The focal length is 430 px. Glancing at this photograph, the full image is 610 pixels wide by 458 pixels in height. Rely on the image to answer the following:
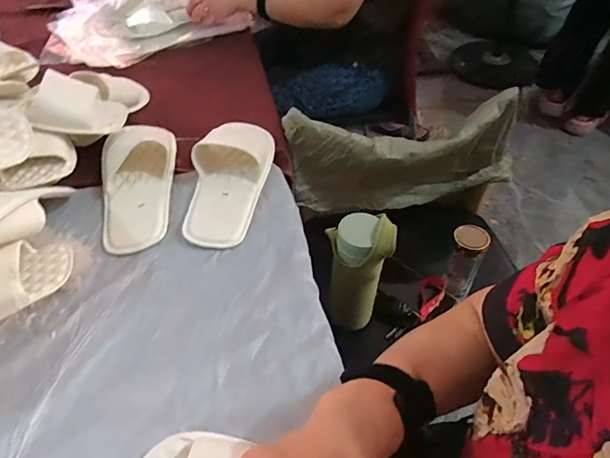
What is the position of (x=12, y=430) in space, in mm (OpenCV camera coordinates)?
(-286, 196, 418)

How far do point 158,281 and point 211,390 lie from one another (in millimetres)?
160

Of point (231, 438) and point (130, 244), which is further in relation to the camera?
point (130, 244)

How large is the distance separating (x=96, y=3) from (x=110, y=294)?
87.8 centimetres

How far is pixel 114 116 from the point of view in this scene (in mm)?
684

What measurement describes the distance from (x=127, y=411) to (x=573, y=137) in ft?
6.226

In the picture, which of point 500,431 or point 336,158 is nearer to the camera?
point 500,431

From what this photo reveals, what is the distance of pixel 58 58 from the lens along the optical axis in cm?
98.7

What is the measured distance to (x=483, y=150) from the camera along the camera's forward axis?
810 mm

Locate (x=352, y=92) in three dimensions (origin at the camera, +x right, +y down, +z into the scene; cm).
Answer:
(12.7, -36.5, 114.1)

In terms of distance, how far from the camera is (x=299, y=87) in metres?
1.088

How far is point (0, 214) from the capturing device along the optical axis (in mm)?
481

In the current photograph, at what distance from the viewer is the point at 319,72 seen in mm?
1090

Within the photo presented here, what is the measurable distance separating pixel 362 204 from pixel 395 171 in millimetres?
107

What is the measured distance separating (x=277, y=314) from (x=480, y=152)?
541 millimetres

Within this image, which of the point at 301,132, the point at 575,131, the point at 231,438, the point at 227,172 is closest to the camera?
the point at 231,438

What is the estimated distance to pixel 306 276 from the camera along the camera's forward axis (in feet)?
1.766

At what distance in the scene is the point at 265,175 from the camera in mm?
646

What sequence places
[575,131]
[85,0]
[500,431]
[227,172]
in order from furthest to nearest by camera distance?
1. [575,131]
2. [85,0]
3. [227,172]
4. [500,431]

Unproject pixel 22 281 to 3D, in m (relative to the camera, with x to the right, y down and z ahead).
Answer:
(-0.328, 0.060, 0.495)

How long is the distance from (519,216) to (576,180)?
0.271 metres

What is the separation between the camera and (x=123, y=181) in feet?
2.142

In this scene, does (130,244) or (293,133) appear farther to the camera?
(293,133)
